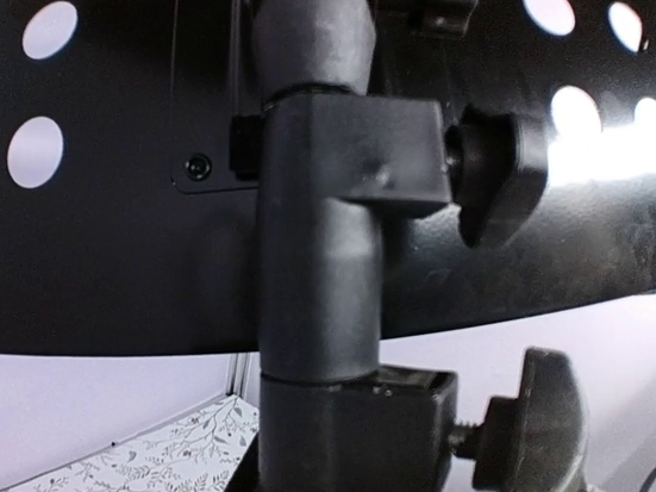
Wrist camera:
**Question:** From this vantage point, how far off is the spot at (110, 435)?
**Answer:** 54.8 centimetres

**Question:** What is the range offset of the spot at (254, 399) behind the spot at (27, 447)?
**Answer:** 38.4 centimetres

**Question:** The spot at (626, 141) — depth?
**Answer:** 10.4 centimetres

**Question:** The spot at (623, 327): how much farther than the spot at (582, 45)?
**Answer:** 36.9 centimetres

